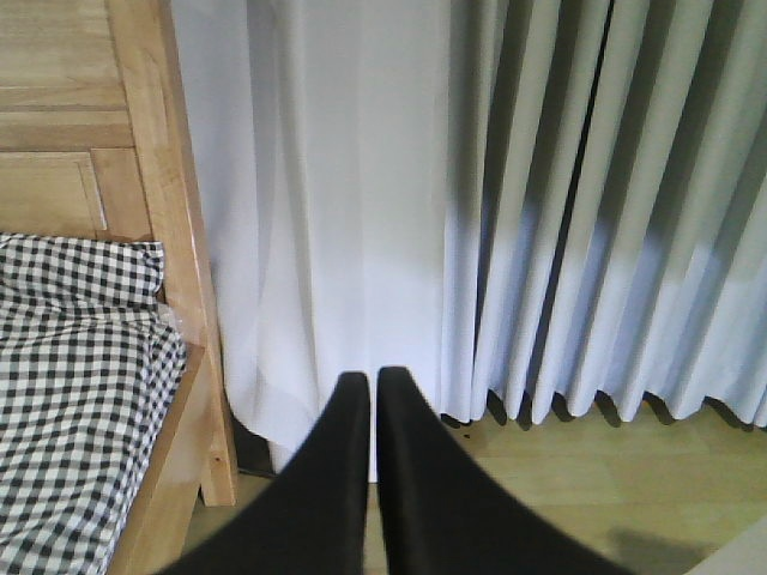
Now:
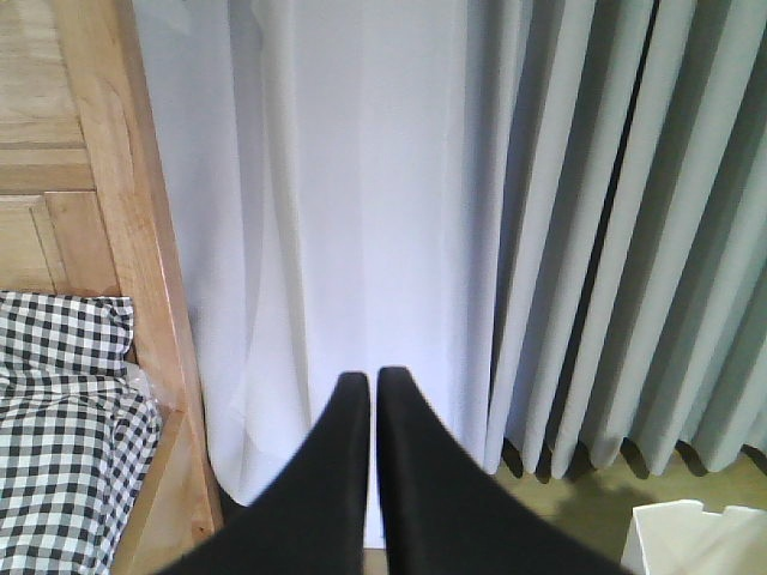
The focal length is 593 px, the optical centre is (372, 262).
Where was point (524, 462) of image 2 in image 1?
[507, 411]
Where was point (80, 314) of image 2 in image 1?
[119, 256]
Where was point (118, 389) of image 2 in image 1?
[151, 319]
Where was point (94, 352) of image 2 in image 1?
[130, 288]
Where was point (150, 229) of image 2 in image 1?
[180, 182]
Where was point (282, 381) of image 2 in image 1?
[290, 324]
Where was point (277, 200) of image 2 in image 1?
[287, 161]
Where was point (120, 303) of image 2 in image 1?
[152, 247]
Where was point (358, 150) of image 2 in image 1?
[358, 118]
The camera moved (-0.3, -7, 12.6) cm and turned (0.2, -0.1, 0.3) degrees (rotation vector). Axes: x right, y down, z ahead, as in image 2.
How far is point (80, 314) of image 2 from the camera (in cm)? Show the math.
Match in image 1: (119, 256)
Lens distortion: small
With the camera's turn undone = (119, 256) rotated by (-0.2, 0.1, -0.3) degrees = (120, 259)
Parallax in y = 259 - 314 = -55 px
Pixels from centre = 259 - 262 = -3 px
Depth = (focal length * move down - pixels from centre * move ahead) / parallax = (593 * (-7) - (-3) * 12.6) / (-55) = (-4151 - (-37.8)) / (-55) = -4113.2 / (-55) = 74.8 cm
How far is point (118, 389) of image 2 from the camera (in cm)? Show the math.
Match in image 1: (151, 319)
Lens distortion: small
With the camera's turn undone = (151, 319) rotated by (-0.2, 0.1, -0.3) degrees = (152, 322)
Parallax in y = 322 - 389 = -67 px
Pixels from centre = 322 - 262 = 60 px
Depth = (focal length * move down - pixels from centre * move ahead) / parallax = (593 * (-7) - 60 * 12.6) / (-67) = (-4151 - 756) / (-67) = -4907 / (-67) = 73.2 cm
